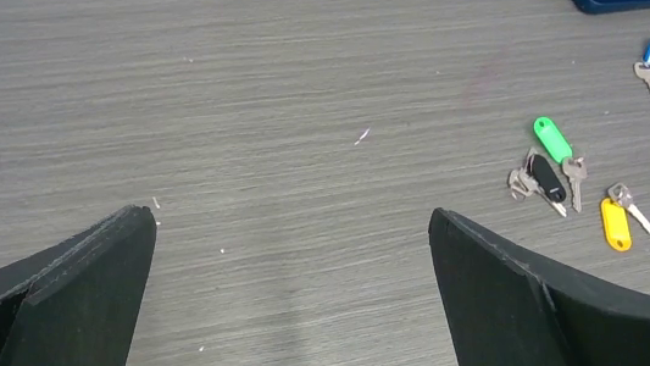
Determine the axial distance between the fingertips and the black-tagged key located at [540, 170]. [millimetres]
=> 183 mm
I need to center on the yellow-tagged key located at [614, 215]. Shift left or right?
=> Right
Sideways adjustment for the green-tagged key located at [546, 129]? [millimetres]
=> Right: 232 mm
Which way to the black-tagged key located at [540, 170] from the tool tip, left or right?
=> Right
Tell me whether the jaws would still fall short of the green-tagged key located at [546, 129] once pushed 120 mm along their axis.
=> Yes
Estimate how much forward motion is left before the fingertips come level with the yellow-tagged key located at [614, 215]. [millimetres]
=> 145 mm
